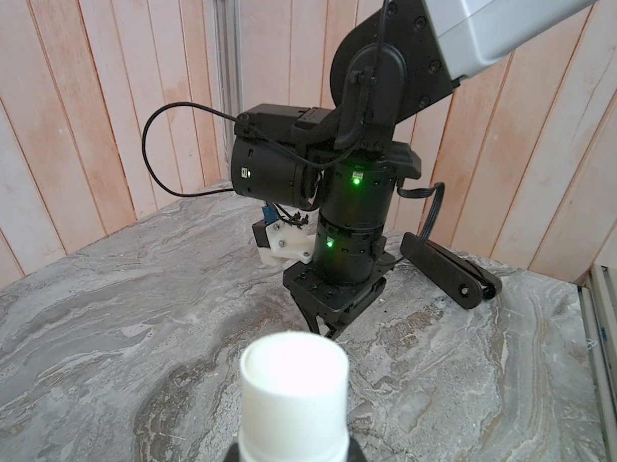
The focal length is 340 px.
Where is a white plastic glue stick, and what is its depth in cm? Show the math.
Position in the image: (293, 435)
Opposite edges: (239, 444), (348, 444)
Size in pixels = 348 - 239 = 109 px
Physical size: about 2.4 cm
Distance from the camera = focal length * physical size / size in pixels = 340 * 2.4 / 109 = 7.5 cm
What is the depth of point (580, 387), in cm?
37.1
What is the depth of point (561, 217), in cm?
55.8
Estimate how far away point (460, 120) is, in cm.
57.2
